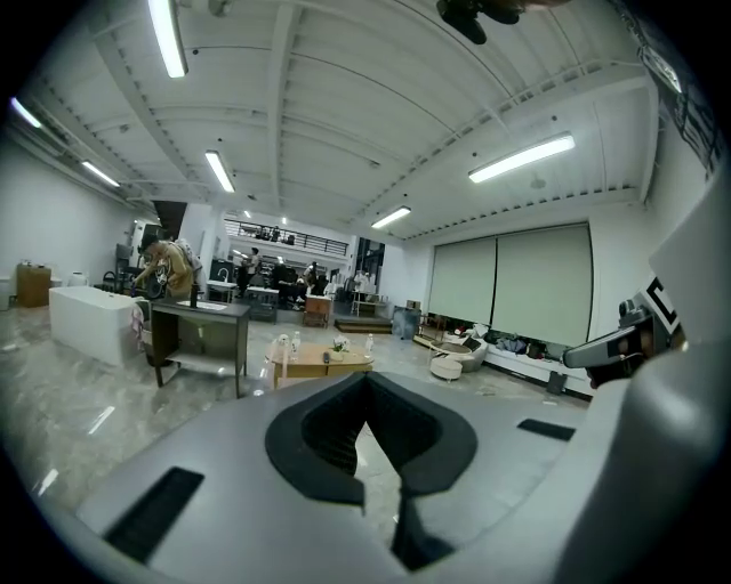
the surface at column 463, row 323 depth ... 3.58 metres
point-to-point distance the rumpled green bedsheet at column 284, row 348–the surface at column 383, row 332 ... Not in this picture
spatial distance the surface at column 251, row 178 to the table at column 320, row 363 ... 3.51 metres
further back: the surface at column 457, row 146 or the surface at column 455, row 307 ... The surface at column 455, row 307
